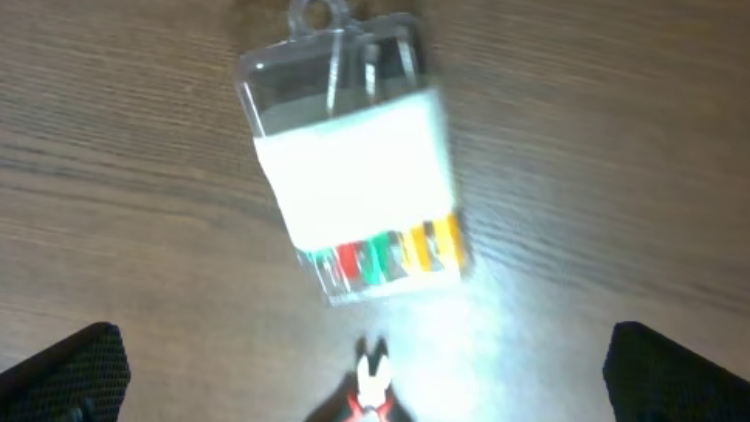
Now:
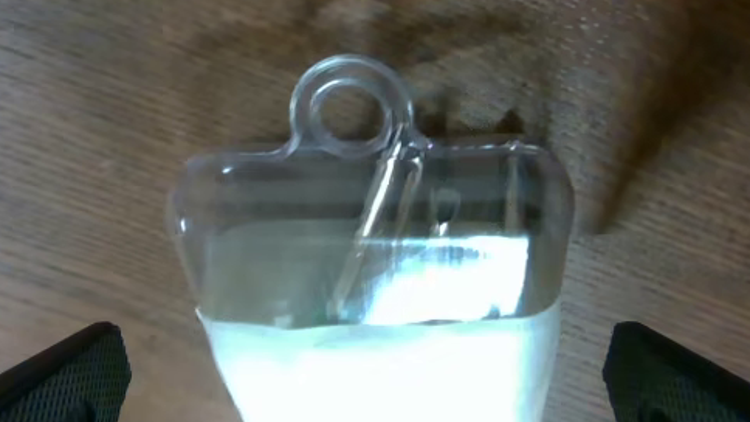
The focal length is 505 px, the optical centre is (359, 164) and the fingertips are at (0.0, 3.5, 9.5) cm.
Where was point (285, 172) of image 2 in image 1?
[289, 49]
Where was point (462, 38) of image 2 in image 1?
out of view
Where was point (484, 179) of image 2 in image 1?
[384, 28]
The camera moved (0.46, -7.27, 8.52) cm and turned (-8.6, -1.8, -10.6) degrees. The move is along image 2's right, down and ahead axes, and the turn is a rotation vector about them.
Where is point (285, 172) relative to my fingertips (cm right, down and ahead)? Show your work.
In image 1: (289, 49)
Lens distortion: small
With the camera's turn undone = (289, 49) rotated by (8.6, 1.8, 10.6) degrees = (333, -43)
Disparity in y = -43 − 172 = -215 px
Pixels from centre = -43 − 164 = -207 px
Depth = (focal length × move down − pixels from centre × move ahead) ÷ disparity = (505 × (-7.27) − (-207) × 8.52) ÷ (-215) = (-3671.35 − (-1763.64)) ÷ (-215) = -1907.71 ÷ (-215) = 8.9 cm
Right of the camera = (x − centre x) × depth ÷ focal length = (285 − 359) × 8.9 ÷ 505 = -1.3 cm
Down from the camera = (y − centre y) × depth ÷ focal length = (172 − 164) × 8.9 ÷ 505 = 0.1 cm
From the fingertips = (right, down, depth) − fingertips = (-1.3, 0.1, 8.9) − (0.0, 3.5, 9.5) = (-1.3, -3.4, -0.6) cm
If I closed now, would that point be between the fingertips? no
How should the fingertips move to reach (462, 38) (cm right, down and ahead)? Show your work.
In image 1: out of view, so can't triangulate
Estimated depth ≈ 9.0 cm
Right of the camera = (x − centre x) × depth ÷ focal length = (462 − 359) × 9.0 ÷ 505 = 1.8 cm
Down from the camera = (y − centre y) × depth ÷ focal length = (38 − 164) × 9.0 ÷ 505 = -2.2 cm
From the fingertips = (right, down, depth) − fingertips = (1.8, -2.2, 9.0) − (0.0, 3.5, 9.5) = (1.8, -5.7, -0.5) cm
If I closed now, would that point be between the fingertips? no
